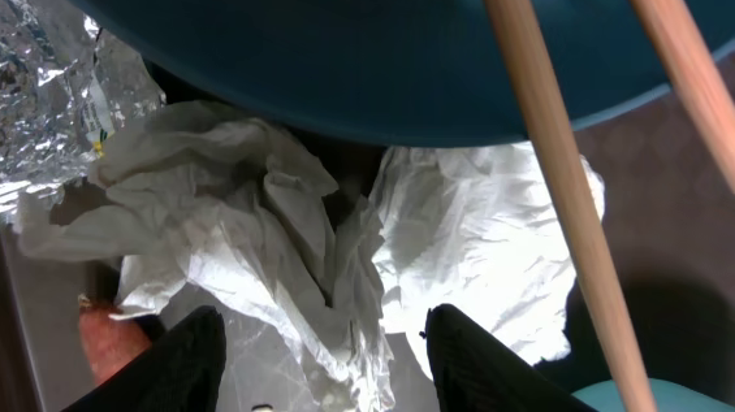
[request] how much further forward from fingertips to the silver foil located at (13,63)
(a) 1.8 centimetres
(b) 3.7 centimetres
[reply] (b)
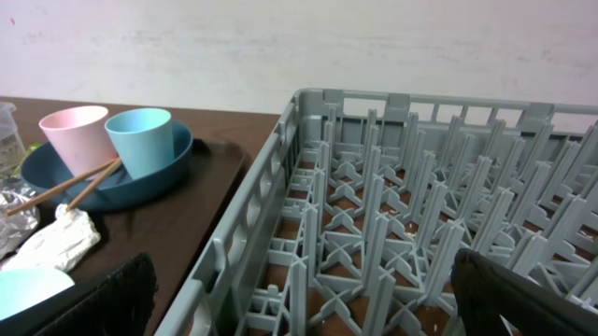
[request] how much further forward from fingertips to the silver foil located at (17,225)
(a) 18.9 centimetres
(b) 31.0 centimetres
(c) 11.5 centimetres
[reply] (a)
